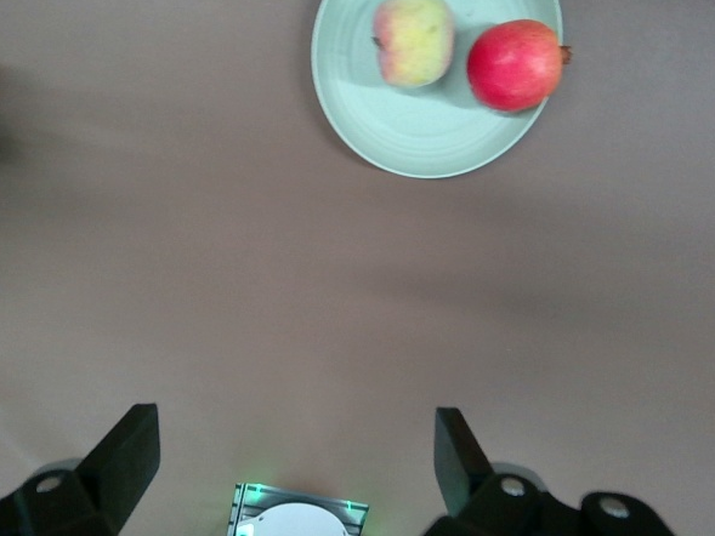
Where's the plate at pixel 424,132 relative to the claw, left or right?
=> It's right for the plate at pixel 424,132.
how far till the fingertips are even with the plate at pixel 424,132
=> Around 32.5cm forward.
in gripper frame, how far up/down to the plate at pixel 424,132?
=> Shift 13.8cm up.
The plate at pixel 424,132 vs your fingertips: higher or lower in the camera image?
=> The plate at pixel 424,132 is higher in the camera image.
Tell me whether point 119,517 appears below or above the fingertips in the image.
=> Point 119,517 appears below the fingertips in the image.
